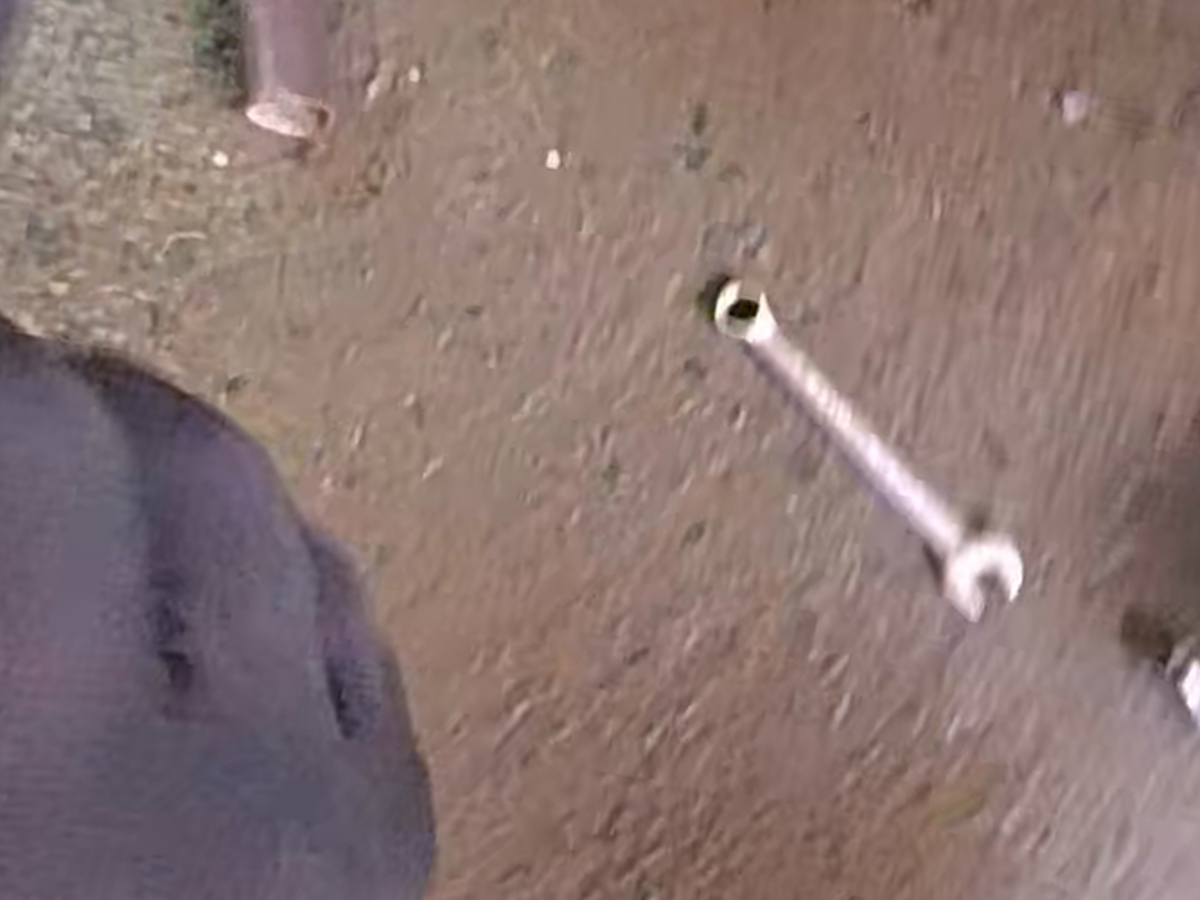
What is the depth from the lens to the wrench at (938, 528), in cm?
51.6
